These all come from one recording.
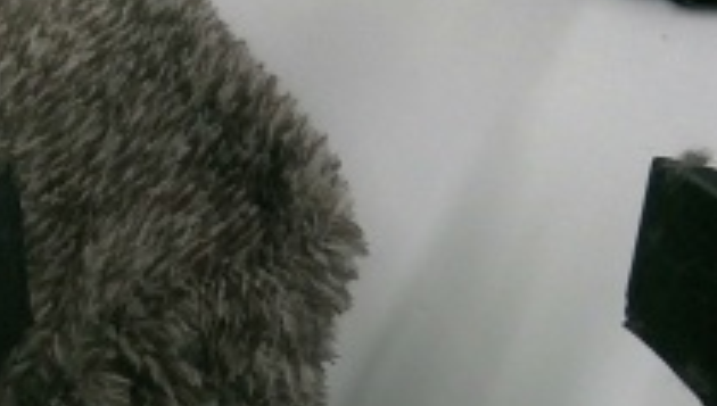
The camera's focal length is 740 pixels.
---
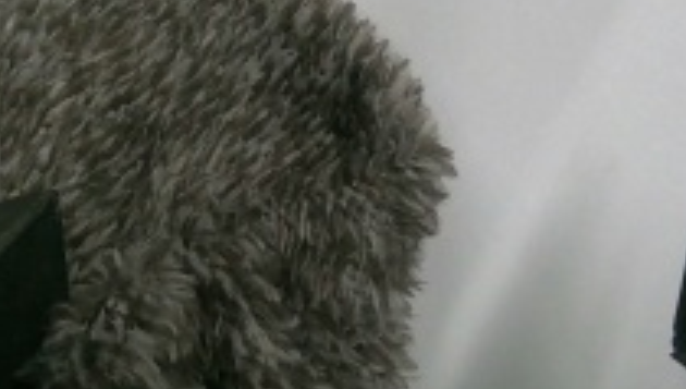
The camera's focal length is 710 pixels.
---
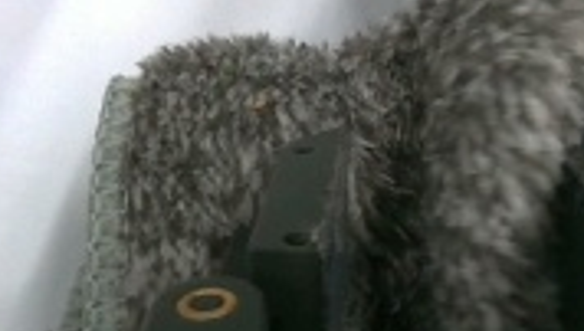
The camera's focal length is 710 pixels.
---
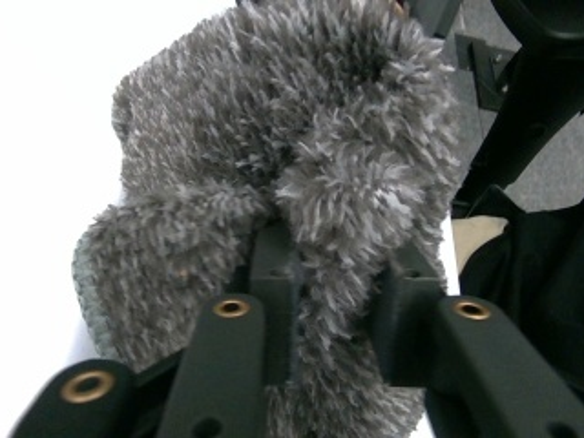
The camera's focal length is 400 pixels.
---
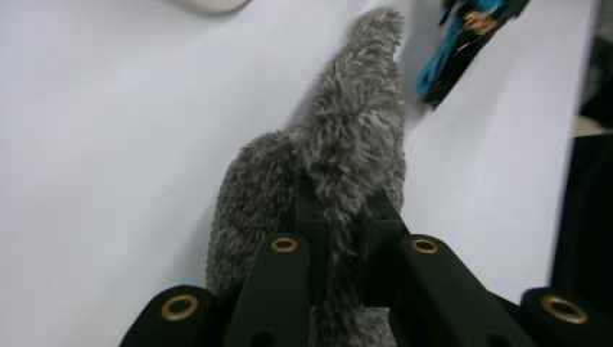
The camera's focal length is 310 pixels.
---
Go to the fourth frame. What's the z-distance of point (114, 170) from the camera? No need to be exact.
20 centimetres.
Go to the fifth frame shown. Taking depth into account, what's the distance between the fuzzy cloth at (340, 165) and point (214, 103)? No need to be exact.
17 centimetres.
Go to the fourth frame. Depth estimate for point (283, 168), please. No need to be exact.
11 centimetres.
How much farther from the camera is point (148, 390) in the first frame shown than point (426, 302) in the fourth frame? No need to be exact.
3 centimetres.
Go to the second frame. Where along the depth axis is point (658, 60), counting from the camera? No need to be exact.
15 centimetres.
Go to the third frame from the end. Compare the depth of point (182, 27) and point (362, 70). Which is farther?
Point (182, 27).
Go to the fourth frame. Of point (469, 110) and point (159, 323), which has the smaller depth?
Point (159, 323).
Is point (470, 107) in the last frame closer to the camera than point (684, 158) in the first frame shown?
No.
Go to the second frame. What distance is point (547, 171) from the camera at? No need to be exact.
14 centimetres.
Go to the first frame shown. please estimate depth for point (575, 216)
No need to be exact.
16 centimetres.
